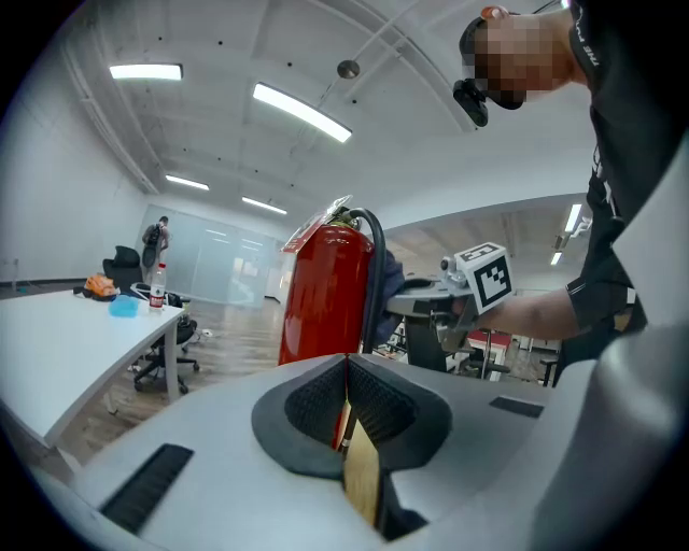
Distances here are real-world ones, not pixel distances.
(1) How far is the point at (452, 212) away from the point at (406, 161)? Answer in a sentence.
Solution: It comes to 1.45 metres.
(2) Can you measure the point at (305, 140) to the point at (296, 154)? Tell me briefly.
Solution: Around 0.51 metres.
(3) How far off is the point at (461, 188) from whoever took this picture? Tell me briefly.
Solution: About 1.66 metres.
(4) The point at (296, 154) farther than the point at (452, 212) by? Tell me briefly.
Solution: Around 1.35 metres deeper.
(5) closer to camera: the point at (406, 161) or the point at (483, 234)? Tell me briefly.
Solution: Going with the point at (406, 161).
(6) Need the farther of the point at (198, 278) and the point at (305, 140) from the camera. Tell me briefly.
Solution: The point at (198, 278).
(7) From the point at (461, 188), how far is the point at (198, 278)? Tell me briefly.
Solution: 6.21 metres or so.
